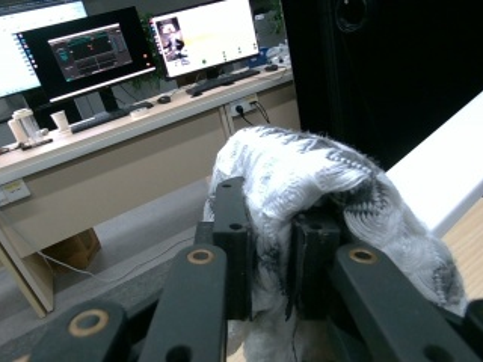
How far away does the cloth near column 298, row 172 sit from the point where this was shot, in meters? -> roughly 0.083 m
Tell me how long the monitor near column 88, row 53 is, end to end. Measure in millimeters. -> roughly 610 mm
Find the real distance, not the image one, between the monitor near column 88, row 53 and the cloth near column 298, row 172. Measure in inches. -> roughly 76.8 in
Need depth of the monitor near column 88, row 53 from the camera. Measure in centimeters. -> roughly 173.0 cm
